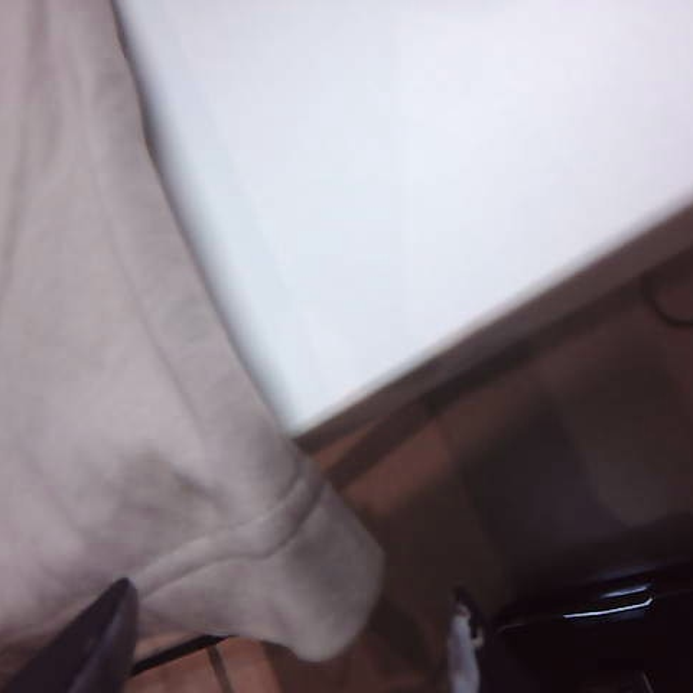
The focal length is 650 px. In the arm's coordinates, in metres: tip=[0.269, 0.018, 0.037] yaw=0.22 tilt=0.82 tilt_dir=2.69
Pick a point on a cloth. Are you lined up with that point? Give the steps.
Cloth: pixel (81, 436)
Spot straight below the gripper: (338, 577)
Gap right in the image ~ -0.072 m
Gap up in the image ~ 0.012 m
Image right, in the arm's axes = (cos(yaw), sin(yaw)) = (cos(0.22), sin(0.22)) = (0.976, 0.218)
Image up, in the arm's axes = (-sin(yaw), cos(yaw)) = (-0.218, 0.976)
Move = gap right * image right + gap up * image up = -0.072 * (0.976, 0.218) + 0.012 * (-0.218, 0.976) = (-0.073, -0.004) m
Goal = tip + move = (0.269, 0.018) + (-0.073, -0.004) = (0.196, 0.014) m
Length of the move = sqrt((-0.073)**2 + (-0.004)**2) = 0.073 m
Lined up (within 0.02 m)? 0.073 >= 0.02, so no
